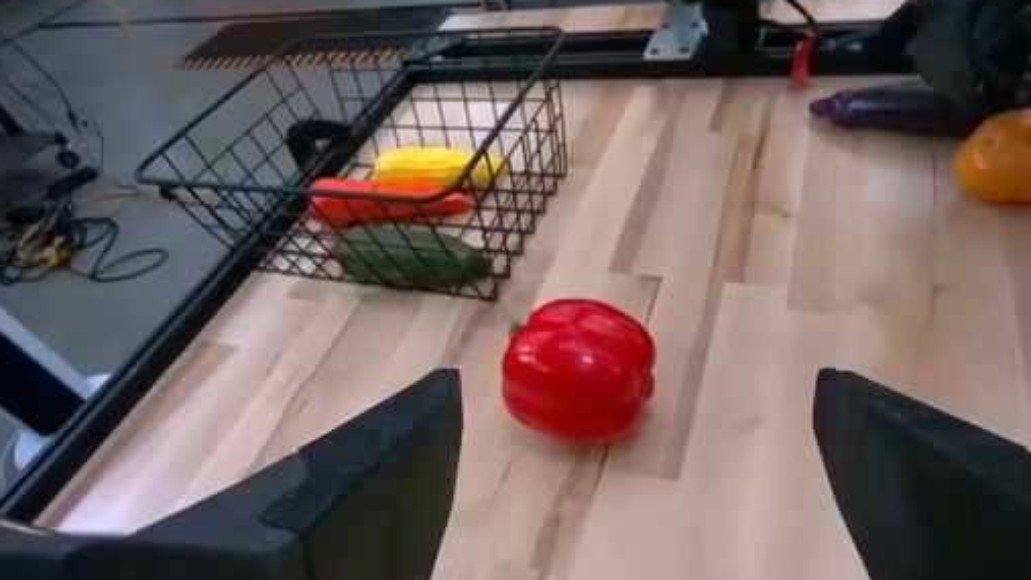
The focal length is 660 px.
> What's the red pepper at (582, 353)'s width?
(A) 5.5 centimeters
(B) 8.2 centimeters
(B)
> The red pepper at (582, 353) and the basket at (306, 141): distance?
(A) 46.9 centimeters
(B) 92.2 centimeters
(A)
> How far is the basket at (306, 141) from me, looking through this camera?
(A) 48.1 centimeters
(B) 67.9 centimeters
(B)
